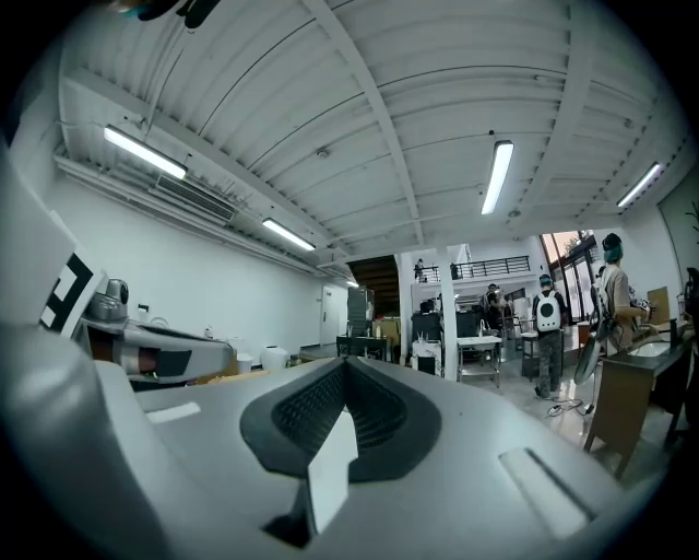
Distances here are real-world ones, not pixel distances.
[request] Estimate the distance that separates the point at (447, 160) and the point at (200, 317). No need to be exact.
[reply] 4.1 m
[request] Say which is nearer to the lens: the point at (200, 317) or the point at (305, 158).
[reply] The point at (305, 158)
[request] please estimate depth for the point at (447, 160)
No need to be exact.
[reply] 1.4 m
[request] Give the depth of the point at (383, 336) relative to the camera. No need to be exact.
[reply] 3.0 m
